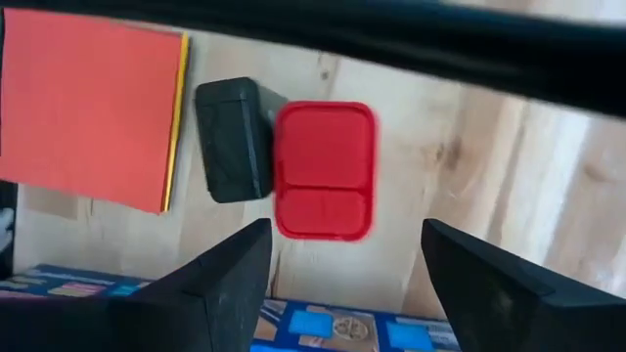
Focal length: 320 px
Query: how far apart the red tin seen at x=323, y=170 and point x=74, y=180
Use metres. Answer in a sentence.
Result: It comes to 0.210 metres.
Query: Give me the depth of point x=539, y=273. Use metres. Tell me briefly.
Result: 0.067 metres from the camera.
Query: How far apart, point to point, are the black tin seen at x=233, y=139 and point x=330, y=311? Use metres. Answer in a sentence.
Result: I get 0.148 metres.
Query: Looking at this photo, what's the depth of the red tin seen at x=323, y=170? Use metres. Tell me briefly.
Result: Looks like 0.143 metres.
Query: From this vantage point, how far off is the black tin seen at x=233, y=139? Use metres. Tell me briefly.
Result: Approximately 0.146 metres.
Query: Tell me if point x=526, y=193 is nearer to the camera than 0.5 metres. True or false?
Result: True.
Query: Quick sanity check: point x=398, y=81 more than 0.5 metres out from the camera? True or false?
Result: False.
